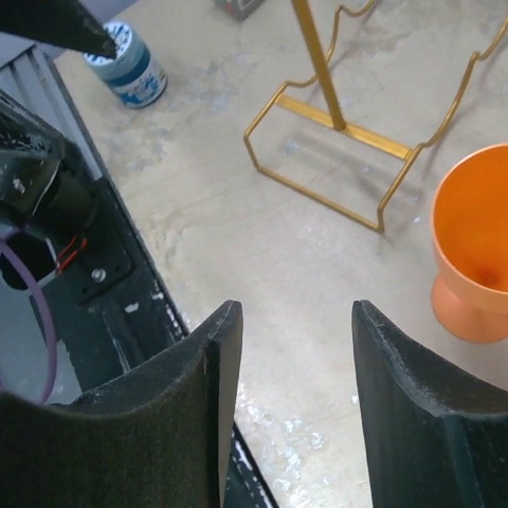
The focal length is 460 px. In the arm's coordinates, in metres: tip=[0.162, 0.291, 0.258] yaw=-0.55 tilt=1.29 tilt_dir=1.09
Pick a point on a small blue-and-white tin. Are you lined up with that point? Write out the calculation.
Small blue-and-white tin: at (132, 74)
Where the gripper would land if it went straight down: (374, 392)
Offset right in the picture ≈ -0.233 m
Offset up in the picture ≈ 0.336 m
Picture right, in the arm's axes = (cos(yaw), sin(yaw)) = (cos(-0.55), sin(-0.55)) = (0.853, -0.523)
Picture up, in the arm's axes = (-sin(yaw), cos(yaw)) = (0.523, 0.853)
Move = offset right · picture right + offset up · picture up = -0.233 · (0.853, -0.523) + 0.336 · (0.523, 0.853) = (-0.023, 0.408) m
New position = tip + move = (0.162, 0.291) + (-0.023, 0.408) = (0.139, 0.699) m
Length of the move = √((-0.023)² + 0.408²) = 0.409 m
Lined up (within 0.02 m)? 0.409 ≥ 0.02, so no
